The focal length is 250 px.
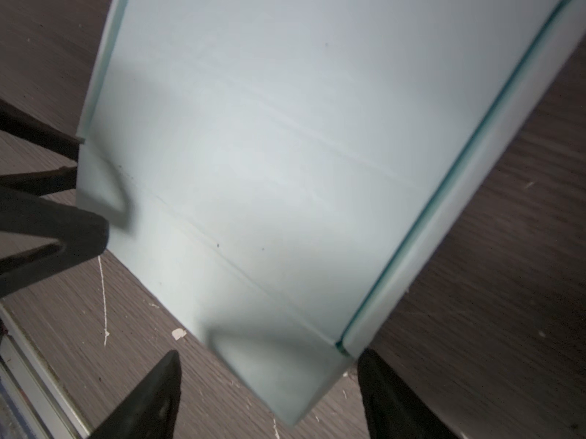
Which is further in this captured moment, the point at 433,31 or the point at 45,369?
the point at 45,369

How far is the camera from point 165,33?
0.09m

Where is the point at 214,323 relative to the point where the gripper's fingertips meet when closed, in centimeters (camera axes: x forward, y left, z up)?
(0.0, 2.1, 1.3)

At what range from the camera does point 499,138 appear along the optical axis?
6.6cm

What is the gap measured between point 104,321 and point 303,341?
6.72 inches

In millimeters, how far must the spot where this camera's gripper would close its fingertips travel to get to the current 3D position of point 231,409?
73

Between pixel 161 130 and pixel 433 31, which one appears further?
pixel 161 130

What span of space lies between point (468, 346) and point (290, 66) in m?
0.12

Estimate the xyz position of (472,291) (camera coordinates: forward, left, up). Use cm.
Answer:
(10.4, -7.0, -2.7)

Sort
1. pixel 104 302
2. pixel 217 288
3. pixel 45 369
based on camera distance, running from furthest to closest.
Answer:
pixel 45 369 → pixel 104 302 → pixel 217 288

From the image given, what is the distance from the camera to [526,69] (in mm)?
64

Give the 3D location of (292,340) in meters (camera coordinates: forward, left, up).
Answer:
(0.083, 0.001, -0.038)

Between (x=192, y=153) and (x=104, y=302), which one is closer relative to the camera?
(x=192, y=153)

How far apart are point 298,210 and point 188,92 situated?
0.06 meters

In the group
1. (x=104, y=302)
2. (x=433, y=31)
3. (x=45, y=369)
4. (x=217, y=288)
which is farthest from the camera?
(x=45, y=369)

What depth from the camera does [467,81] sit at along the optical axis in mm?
67

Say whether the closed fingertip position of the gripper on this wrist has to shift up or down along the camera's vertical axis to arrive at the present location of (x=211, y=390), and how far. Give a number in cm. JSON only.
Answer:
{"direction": "down", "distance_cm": 4.4}

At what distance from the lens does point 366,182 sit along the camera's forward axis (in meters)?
0.07

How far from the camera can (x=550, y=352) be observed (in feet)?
0.32

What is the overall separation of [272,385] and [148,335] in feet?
0.37

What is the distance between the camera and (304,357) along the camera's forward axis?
8.2 centimetres

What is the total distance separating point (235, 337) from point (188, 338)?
75mm

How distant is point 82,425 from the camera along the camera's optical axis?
0.582ft

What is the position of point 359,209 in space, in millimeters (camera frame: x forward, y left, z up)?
(74, -19, 3)

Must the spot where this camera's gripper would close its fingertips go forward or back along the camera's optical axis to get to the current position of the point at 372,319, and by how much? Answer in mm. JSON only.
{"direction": "back", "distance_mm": 19}

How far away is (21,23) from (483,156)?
0.34 meters

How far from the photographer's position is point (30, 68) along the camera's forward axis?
18.9 centimetres
